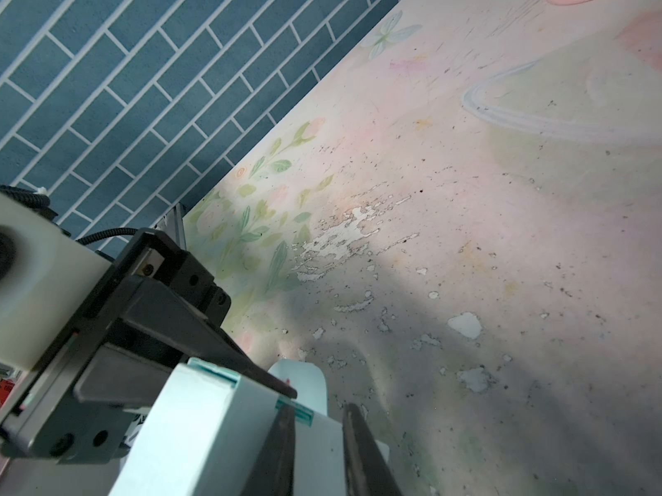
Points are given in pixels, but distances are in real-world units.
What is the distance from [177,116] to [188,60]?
91 millimetres

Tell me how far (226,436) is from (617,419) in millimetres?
200

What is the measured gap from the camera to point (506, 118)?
0.291 meters

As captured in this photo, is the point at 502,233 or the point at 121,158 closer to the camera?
the point at 502,233

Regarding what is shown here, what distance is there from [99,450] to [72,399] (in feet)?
0.117

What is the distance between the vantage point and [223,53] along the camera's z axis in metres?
0.506

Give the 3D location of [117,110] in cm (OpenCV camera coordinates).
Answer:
(-37.2, -22.2, 47.2)

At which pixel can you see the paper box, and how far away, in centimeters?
(188,429), 8.1 centimeters

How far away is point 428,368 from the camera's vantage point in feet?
0.684

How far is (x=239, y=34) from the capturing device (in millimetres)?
504

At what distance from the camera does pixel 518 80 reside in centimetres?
30.7

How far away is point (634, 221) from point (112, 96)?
2.183ft

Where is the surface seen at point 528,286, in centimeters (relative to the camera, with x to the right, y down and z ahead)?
(13.8, 2.6, 20.6)

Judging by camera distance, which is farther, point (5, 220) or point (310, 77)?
point (310, 77)

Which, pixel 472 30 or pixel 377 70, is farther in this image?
pixel 377 70

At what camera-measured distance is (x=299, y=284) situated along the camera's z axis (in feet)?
1.019

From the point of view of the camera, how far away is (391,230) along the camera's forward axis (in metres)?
0.288

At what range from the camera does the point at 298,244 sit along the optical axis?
344mm
